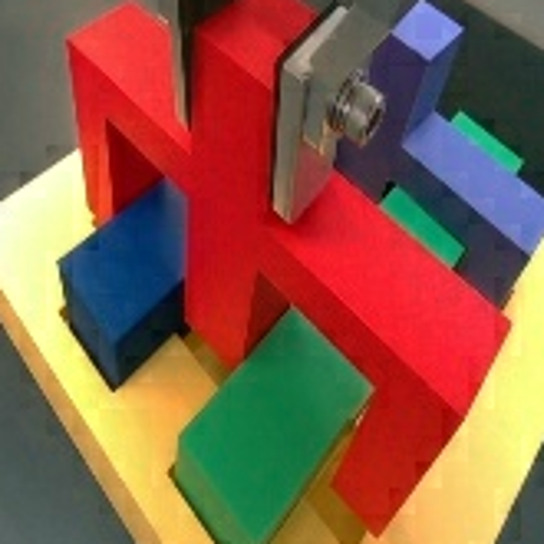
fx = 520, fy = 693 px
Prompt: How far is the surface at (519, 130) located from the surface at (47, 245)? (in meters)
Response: 0.31 meters.

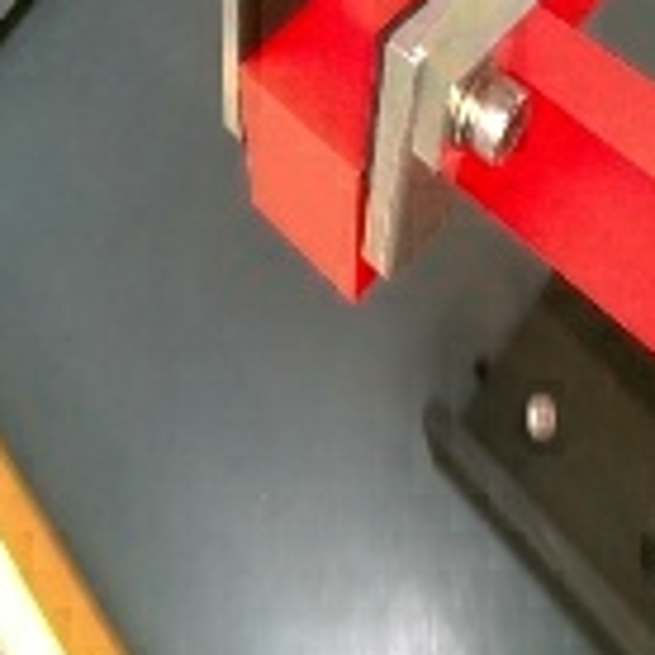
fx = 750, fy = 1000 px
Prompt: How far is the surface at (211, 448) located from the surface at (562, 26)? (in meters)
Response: 0.19 meters.

